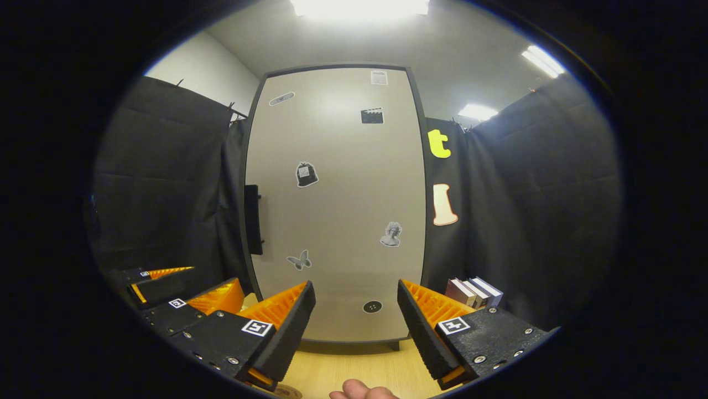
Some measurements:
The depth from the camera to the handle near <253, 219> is 296 millimeters.
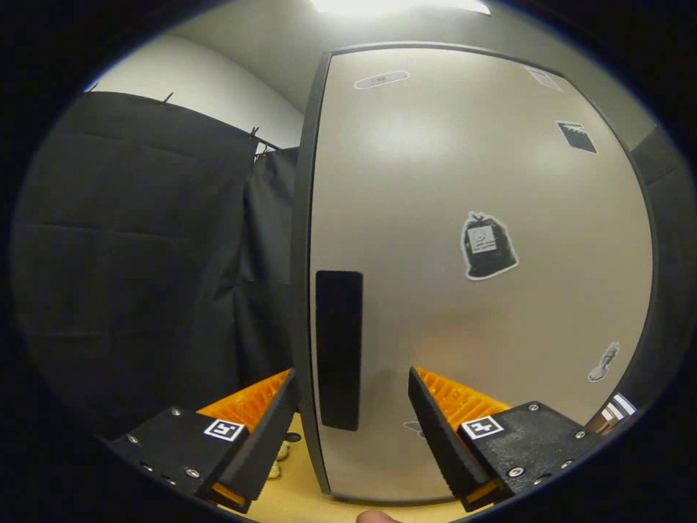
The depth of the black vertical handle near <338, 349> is 152 millimeters.
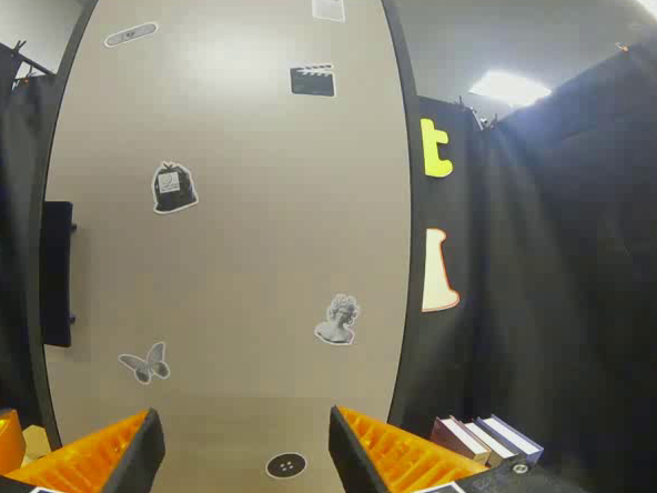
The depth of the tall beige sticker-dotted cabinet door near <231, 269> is 309 millimeters.
